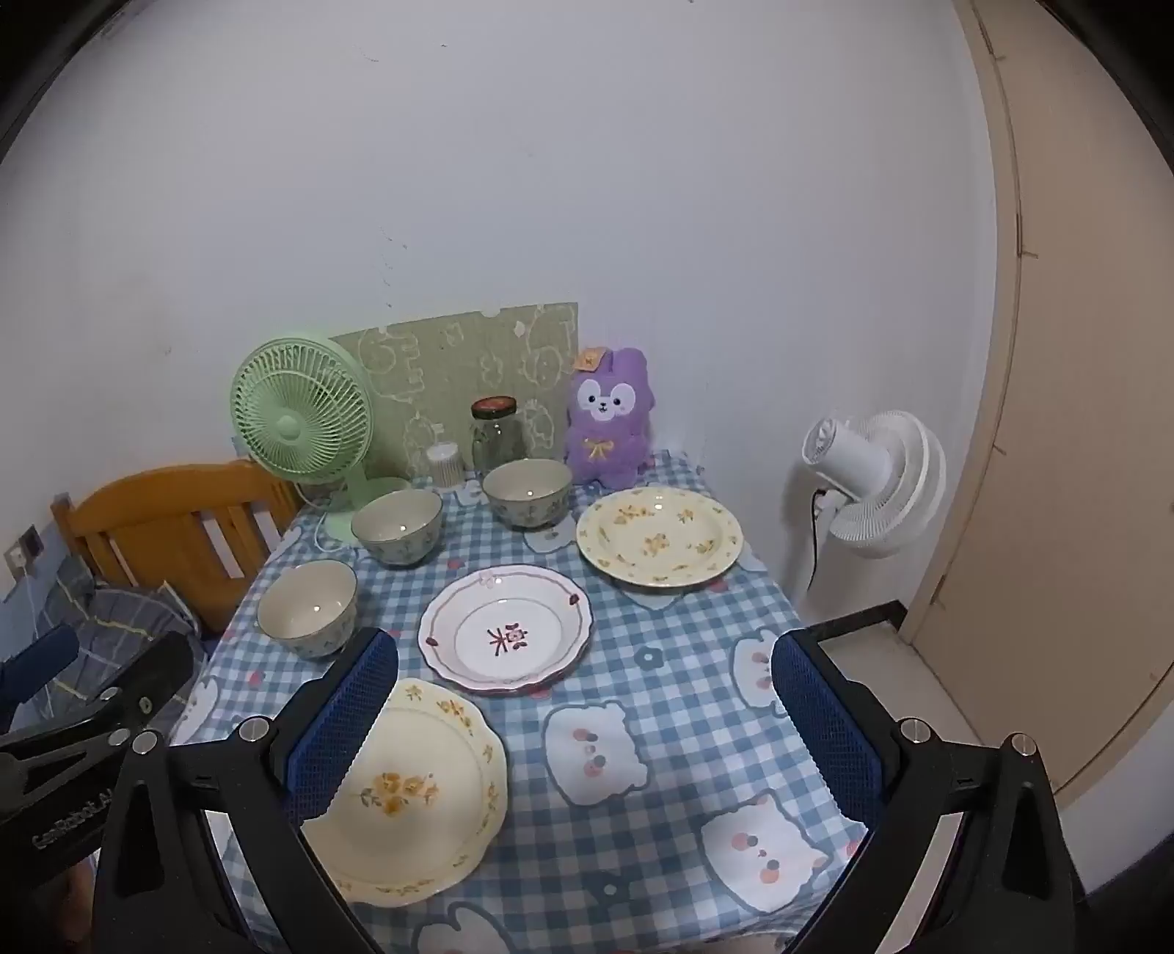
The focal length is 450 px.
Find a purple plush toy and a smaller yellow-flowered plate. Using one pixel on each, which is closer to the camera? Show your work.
Purple plush toy: at (609, 402), depth ≈ 67.0 cm
Smaller yellow-flowered plate: at (646, 534), depth ≈ 58.6 cm
Comparison: 58.6 < 67.0
Closer: smaller yellow-flowered plate
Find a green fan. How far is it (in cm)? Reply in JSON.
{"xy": [299, 398], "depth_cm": 46.1}
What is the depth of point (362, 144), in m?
0.470
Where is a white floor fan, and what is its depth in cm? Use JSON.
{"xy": [882, 465], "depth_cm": 67.0}
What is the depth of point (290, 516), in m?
0.735
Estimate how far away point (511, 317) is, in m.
0.670
